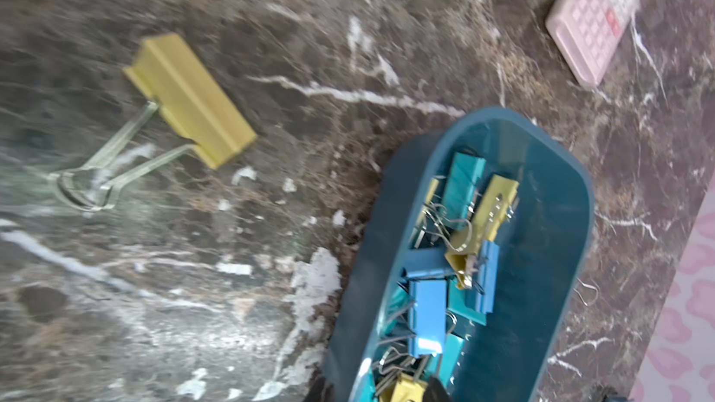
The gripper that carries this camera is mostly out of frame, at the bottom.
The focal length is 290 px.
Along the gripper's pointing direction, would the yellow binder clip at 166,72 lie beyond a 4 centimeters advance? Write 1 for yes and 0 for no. 1
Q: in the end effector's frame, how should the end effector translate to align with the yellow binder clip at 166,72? 8.8 centimeters left; 8.8 centimeters up.
